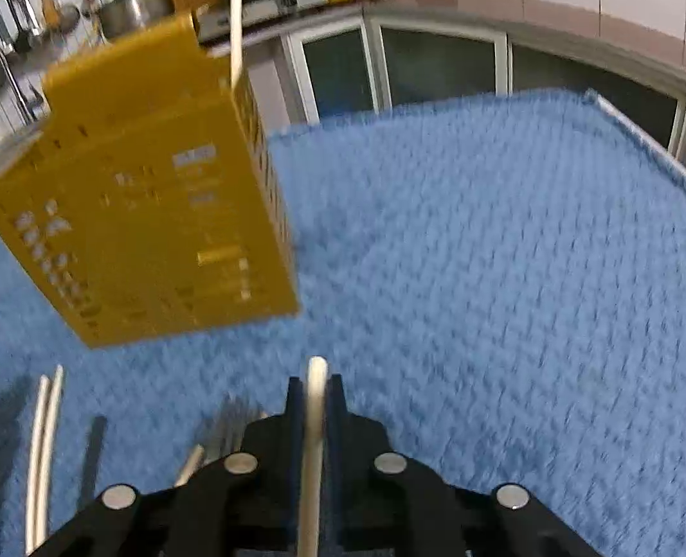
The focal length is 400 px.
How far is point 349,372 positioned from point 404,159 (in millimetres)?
209

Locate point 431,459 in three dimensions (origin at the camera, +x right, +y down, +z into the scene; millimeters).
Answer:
(40, 78, 157)

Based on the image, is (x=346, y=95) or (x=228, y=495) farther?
(x=346, y=95)

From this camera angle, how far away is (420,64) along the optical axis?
1.125 metres

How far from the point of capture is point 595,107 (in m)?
0.362

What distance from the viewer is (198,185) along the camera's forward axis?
0.163 metres

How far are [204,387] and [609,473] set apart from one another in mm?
209

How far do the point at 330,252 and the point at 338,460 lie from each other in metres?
0.189

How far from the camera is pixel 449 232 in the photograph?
0.840ft

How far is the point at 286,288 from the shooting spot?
21.3 centimetres

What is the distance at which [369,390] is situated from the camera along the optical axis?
0.610ft

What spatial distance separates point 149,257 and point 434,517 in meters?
0.178

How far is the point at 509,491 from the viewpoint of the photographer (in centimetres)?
6.5

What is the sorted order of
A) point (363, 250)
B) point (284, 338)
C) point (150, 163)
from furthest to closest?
point (363, 250) > point (284, 338) > point (150, 163)

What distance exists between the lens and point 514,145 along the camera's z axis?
32.6cm

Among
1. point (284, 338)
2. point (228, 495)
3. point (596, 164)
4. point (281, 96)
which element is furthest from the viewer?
point (281, 96)

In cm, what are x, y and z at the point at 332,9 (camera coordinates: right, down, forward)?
(-1.6, -88.3, 108.6)

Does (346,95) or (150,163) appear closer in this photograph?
(150,163)

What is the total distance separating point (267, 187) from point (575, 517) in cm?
21.3

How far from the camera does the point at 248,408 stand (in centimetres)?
18.7

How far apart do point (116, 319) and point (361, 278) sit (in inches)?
6.01

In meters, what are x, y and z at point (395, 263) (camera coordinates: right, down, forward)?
(0.032, -0.009, 0.244)
